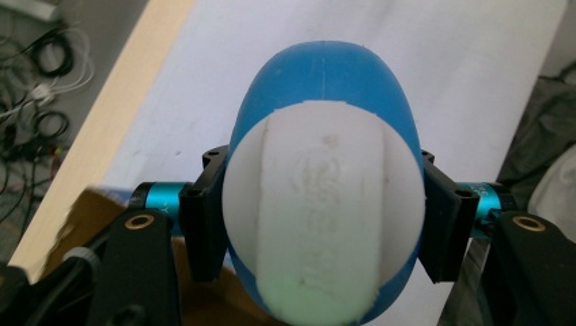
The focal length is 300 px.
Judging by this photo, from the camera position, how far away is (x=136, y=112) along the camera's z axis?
474mm

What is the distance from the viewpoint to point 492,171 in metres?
0.38

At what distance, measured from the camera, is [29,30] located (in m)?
1.32

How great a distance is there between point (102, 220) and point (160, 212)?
27.4 cm

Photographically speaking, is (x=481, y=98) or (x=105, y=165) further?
(x=105, y=165)

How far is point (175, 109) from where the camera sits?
44.5cm

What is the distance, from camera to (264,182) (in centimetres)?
6.2

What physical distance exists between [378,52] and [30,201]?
1.47 metres

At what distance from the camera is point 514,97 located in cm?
39.6

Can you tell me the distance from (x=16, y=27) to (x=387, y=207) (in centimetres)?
188.2

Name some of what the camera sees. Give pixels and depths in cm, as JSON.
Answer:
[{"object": "bottle", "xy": [325, 209], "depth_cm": 5.9}]

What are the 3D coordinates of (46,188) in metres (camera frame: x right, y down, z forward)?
(-1.003, 0.104, 1.215)

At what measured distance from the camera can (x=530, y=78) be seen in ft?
1.30

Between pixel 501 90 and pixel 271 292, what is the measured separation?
466 mm

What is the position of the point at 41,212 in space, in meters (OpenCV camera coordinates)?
(-0.392, 0.079, 0.464)

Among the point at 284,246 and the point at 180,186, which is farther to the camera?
the point at 180,186

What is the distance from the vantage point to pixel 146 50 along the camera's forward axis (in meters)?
0.49

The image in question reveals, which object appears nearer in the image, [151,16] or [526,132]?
[526,132]
